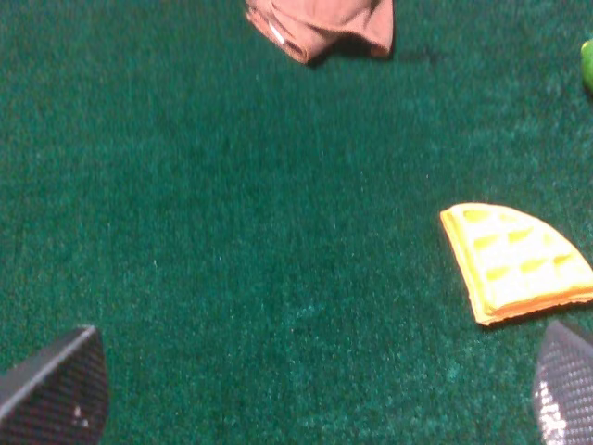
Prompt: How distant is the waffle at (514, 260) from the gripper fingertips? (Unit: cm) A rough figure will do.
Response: It's 29 cm.

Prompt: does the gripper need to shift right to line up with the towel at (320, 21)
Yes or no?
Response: yes

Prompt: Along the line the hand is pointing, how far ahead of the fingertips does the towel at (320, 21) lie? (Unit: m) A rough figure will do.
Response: 0.39 m from the fingertips.

